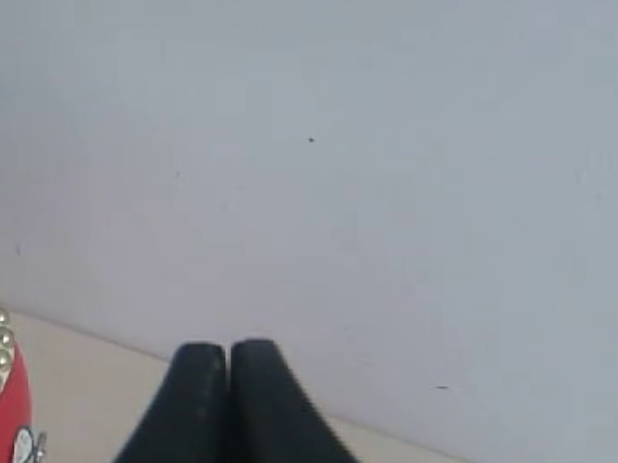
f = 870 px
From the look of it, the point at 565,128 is 395 mm from the camera.
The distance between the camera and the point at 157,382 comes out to 516 mm.
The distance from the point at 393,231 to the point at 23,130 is 206 mm.
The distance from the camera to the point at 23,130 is 466 mm.
